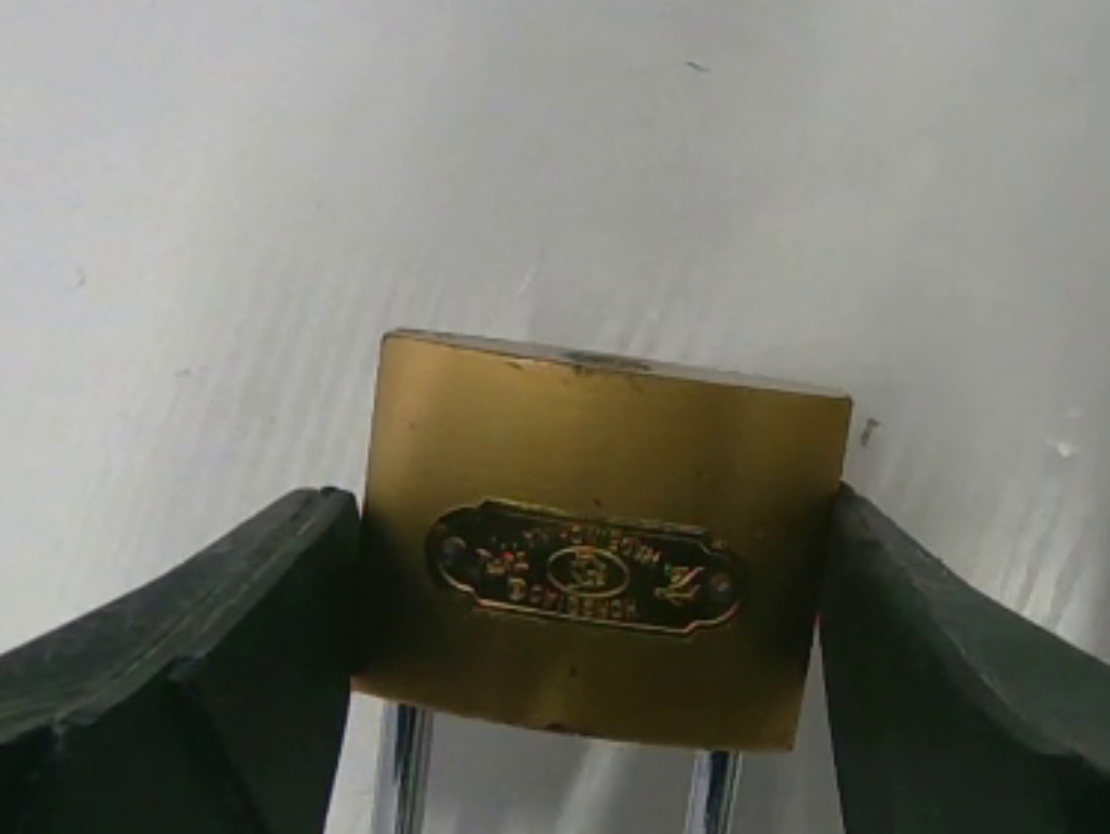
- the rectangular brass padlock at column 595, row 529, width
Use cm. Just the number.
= 5.4
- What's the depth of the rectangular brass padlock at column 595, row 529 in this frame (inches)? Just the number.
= 5.3
